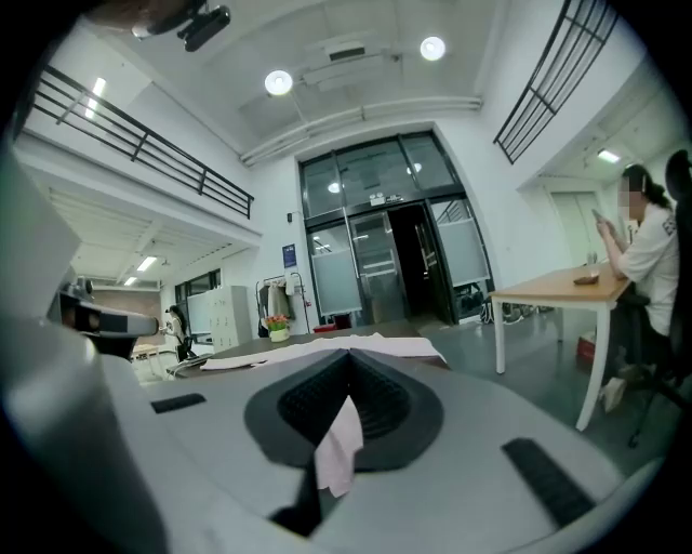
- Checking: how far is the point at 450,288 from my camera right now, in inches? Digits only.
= 106.3
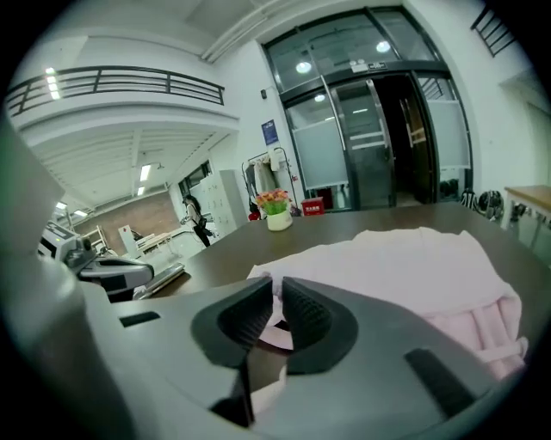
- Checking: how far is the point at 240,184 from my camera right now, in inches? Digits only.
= 121.6
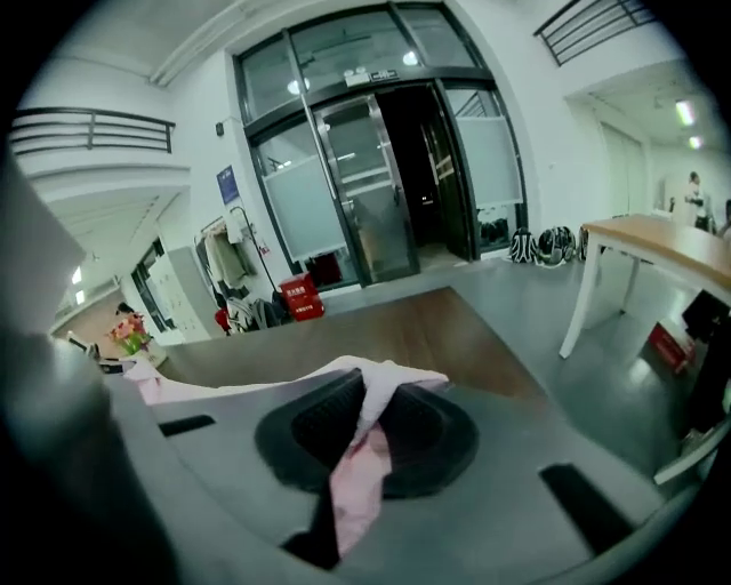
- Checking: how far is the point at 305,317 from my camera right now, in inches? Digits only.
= 77.4
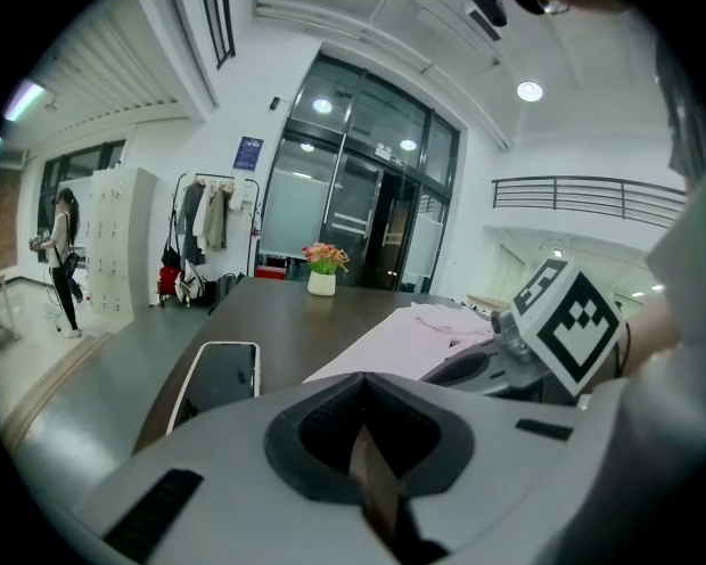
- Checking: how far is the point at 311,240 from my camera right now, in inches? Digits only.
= 104.5
